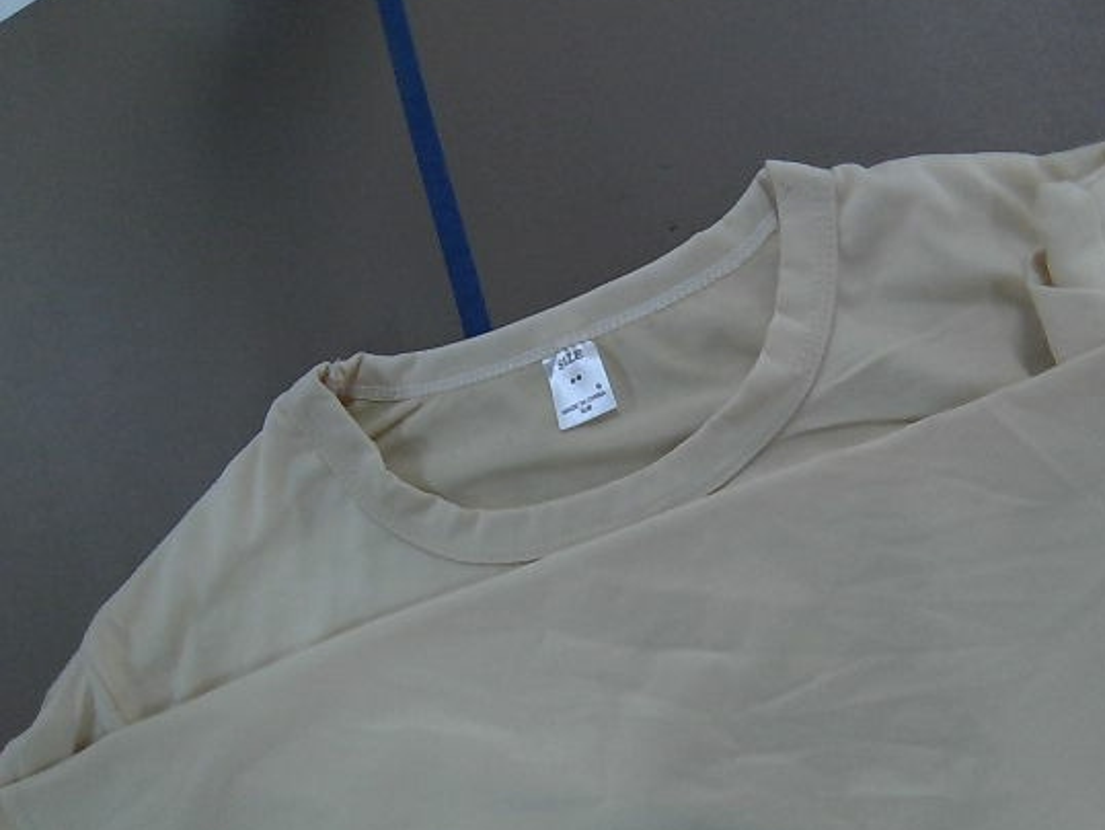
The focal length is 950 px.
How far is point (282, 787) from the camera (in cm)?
31.8
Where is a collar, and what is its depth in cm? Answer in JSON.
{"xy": [615, 516], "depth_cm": 30.0}
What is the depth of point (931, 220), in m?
0.28
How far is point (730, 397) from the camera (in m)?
0.29
